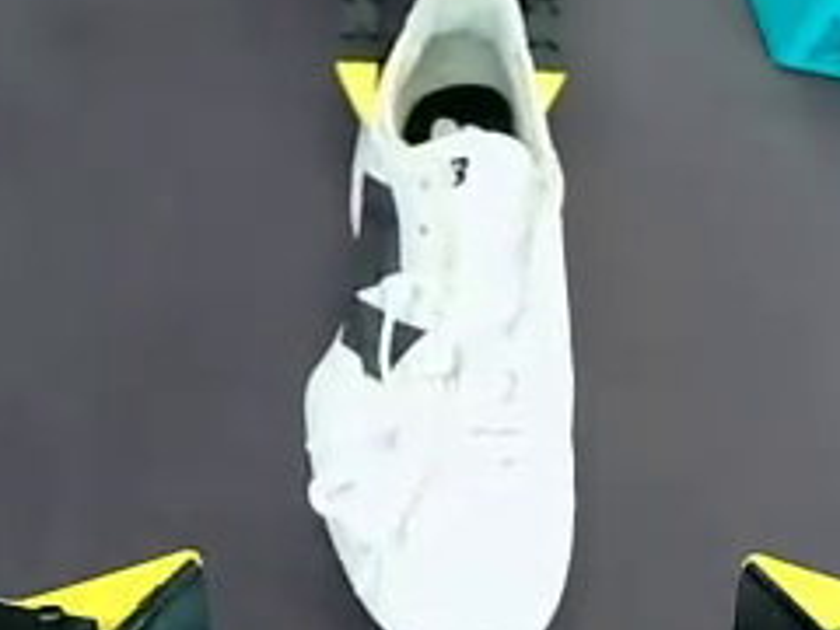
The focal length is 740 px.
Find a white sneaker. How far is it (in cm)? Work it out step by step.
Pixel: (442, 383)
Opposite edges: (344, 327), (568, 327)
Size in pixels = 568 - 344 = 224 px
Real size ≈ 9.0 cm
Depth = focal length · real size / size in pixels = 740 · 9.0 / 224 = 29.7 cm
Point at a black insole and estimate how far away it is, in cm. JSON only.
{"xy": [474, 106], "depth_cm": 35.9}
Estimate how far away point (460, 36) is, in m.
0.329
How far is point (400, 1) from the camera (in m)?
0.354
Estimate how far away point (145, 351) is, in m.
0.328
